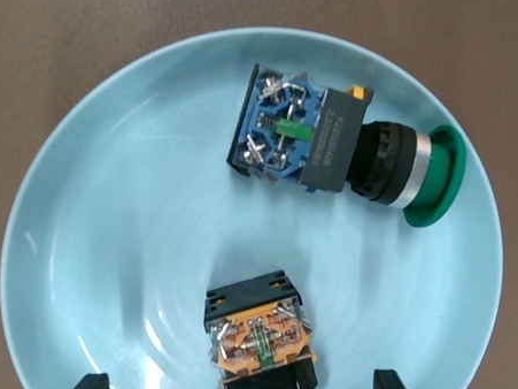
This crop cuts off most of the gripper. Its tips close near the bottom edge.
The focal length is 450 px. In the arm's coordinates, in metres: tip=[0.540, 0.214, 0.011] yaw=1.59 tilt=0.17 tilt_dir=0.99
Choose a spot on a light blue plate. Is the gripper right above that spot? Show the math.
Light blue plate: at (134, 219)
Spot straight below the gripper: (244, 380)
Gap right in the picture ≈ -0.038 m
Gap up in the picture ≈ 0.059 m
Picture right, in the arm's axes = (cos(yaw), sin(yaw)) = (cos(1.59), sin(1.59)) = (-0.019, 1.000)
Picture up, in the arm's axes = (-sin(yaw), cos(yaw)) = (-1.000, -0.019)
Move = gap right × picture right + gap up × picture up = -0.038 × (-0.019, 1.000) + 0.059 × (-1.000, -0.019) = (-0.058, -0.039) m
Goal = tip + move = (0.540, 0.214) + (-0.058, -0.039) = (0.482, 0.175) m
Distance to move = √((-0.058)² + (-0.039)²) = 0.070 m
Lined up (within 0.02 m)? 0.070 ≥ 0.02, so no
